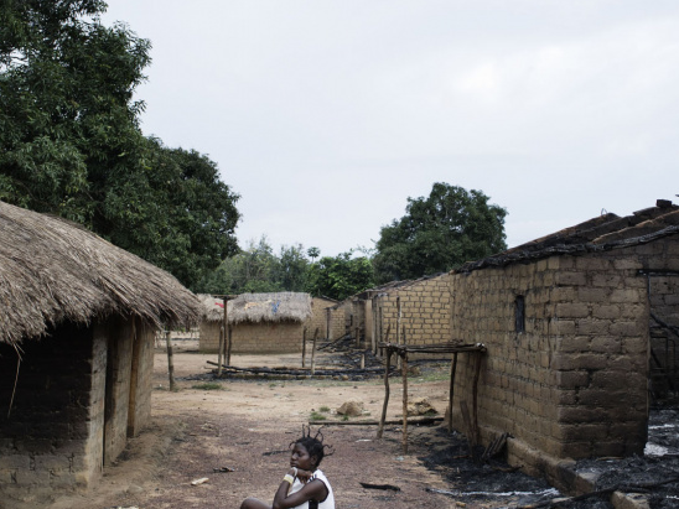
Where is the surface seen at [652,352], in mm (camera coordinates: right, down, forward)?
(5140, 1606, 12386)

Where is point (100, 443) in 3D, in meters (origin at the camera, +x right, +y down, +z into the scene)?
(-2.70, 2.15, 8.82)

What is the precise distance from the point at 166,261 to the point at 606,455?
950cm

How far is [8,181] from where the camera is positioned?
37.0 feet

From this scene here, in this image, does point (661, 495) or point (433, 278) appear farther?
point (433, 278)

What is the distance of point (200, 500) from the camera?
334 inches

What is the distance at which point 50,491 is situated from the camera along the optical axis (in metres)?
7.90

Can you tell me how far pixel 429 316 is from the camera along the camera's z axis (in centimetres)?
2492

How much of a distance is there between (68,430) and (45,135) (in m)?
5.79

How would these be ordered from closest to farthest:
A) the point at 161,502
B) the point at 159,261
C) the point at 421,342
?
the point at 161,502
the point at 159,261
the point at 421,342

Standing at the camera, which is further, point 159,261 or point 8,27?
point 159,261

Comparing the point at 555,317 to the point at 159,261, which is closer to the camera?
the point at 555,317

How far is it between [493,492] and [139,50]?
32.1 ft

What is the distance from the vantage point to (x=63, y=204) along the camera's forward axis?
12.1 metres

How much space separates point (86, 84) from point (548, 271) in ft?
28.3

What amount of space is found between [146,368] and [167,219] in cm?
309

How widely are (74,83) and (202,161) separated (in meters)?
11.0

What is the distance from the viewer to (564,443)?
836cm

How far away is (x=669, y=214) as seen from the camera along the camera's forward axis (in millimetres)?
8429

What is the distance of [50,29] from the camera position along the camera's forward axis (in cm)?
1360

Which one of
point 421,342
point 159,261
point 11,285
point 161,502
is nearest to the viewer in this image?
point 11,285

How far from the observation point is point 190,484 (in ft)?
30.1

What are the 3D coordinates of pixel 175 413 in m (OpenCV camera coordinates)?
(-3.06, 2.96, 14.46)
